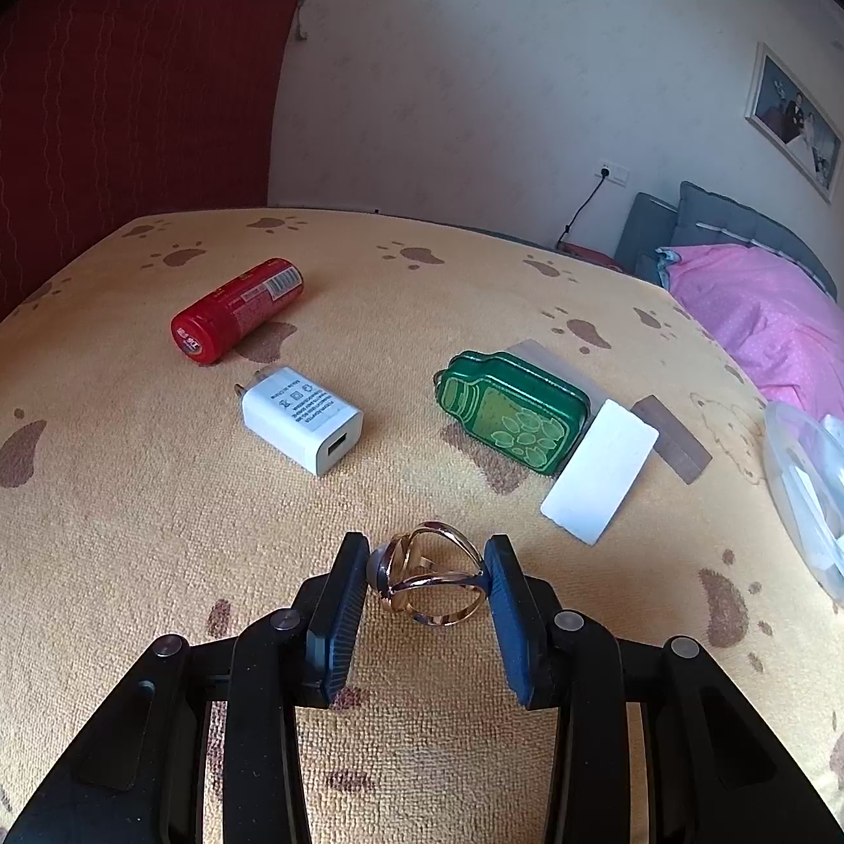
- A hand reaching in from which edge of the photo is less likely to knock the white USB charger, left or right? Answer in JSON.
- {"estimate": "right"}
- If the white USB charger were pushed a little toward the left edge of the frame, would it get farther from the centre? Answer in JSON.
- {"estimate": "yes"}
